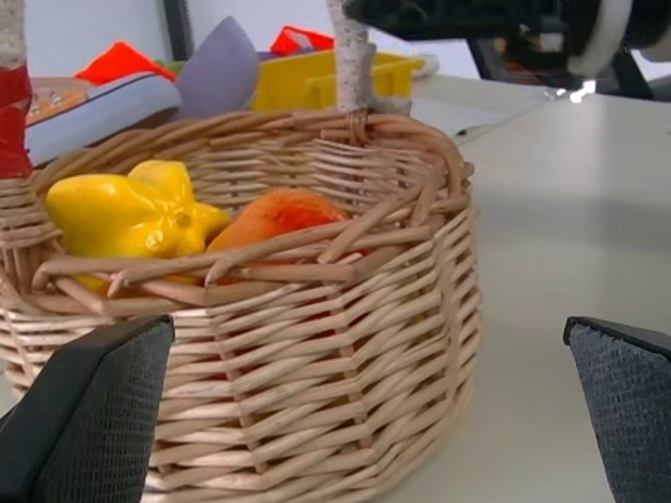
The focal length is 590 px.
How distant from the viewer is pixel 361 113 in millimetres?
293

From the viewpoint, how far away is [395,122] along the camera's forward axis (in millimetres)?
281

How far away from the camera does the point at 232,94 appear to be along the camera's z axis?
0.510 metres

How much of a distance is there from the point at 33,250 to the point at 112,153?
0.135 meters

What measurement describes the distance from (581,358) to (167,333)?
0.233 feet

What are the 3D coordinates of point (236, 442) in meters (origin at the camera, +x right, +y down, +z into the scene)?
(-0.030, 0.058, 0.173)

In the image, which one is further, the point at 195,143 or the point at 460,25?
the point at 195,143

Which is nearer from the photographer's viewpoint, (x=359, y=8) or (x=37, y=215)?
(x=37, y=215)

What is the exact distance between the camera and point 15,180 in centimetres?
16.1

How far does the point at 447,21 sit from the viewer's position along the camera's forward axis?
248 mm

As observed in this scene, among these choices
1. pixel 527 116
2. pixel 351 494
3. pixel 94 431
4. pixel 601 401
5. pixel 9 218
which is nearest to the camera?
pixel 94 431

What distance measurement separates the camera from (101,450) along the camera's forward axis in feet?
0.230

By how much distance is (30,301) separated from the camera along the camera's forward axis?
0.535 feet

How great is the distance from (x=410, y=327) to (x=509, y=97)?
63.7 centimetres

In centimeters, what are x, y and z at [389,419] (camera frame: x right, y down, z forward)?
(1.8, 5.6, 19.2)

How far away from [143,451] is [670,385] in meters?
0.074

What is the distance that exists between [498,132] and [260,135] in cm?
36.6

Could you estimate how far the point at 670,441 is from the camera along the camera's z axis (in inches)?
2.93

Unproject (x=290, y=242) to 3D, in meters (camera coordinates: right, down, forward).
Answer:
(-0.013, -0.002, 0.163)

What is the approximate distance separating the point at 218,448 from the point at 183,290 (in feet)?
0.181

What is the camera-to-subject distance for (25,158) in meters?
0.163

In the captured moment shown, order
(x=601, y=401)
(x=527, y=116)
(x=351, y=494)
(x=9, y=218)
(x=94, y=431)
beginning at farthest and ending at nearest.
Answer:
(x=527, y=116)
(x=351, y=494)
(x=9, y=218)
(x=601, y=401)
(x=94, y=431)

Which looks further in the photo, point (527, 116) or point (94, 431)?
point (527, 116)
